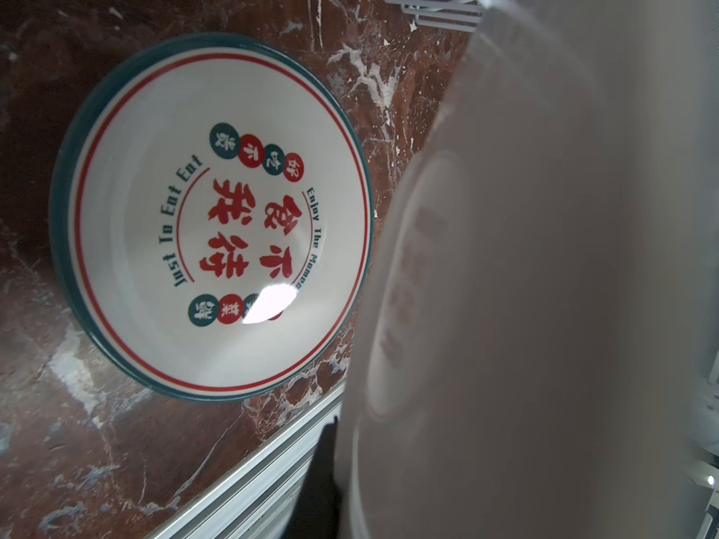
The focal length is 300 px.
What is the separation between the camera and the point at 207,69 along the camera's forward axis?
0.153 metres

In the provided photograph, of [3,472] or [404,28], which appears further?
[404,28]

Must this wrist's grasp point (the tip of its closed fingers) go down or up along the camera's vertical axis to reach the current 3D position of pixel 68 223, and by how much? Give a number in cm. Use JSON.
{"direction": "up", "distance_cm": 6.8}

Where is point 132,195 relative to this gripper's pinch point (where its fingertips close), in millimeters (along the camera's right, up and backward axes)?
(-107, 83, -49)

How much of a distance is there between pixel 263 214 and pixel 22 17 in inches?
4.84

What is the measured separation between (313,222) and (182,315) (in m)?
0.109

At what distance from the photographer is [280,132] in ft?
0.663

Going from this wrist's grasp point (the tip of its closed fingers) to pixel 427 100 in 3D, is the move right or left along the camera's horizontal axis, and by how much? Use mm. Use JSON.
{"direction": "right", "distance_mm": 78}

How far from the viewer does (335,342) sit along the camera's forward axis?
290mm

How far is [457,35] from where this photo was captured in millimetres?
364

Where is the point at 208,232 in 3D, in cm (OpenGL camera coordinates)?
(-8.9, 2.0, -17.8)

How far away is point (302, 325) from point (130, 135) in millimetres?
151

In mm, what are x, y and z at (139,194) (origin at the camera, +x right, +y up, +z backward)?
(-106, 34, -146)

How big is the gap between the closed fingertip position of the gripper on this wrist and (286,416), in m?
0.189

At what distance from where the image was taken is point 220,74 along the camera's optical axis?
0.523ft

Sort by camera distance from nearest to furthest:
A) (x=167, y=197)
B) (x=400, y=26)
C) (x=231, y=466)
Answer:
(x=167, y=197) → (x=231, y=466) → (x=400, y=26)

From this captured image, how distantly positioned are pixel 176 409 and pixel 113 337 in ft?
0.235

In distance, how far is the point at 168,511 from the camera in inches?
7.75

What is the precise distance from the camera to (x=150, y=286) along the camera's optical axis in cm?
15.7

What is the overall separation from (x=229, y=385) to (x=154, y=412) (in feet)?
0.141

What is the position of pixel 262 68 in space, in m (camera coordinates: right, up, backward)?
(-0.056, 0.108, -0.174)

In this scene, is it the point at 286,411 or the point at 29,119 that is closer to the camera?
the point at 29,119

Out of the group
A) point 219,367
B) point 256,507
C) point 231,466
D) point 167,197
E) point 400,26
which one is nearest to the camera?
point 167,197

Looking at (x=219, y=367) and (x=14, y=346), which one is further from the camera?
(x=219, y=367)

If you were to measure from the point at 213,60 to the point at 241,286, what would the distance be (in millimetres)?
119

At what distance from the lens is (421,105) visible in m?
0.334

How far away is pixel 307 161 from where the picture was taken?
8.81 inches
